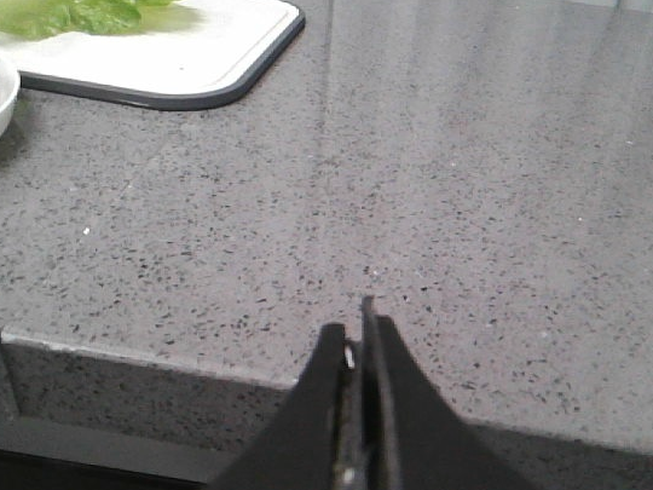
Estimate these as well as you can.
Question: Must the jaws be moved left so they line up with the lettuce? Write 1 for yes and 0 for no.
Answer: 1

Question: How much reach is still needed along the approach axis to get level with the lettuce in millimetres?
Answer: 308 millimeters

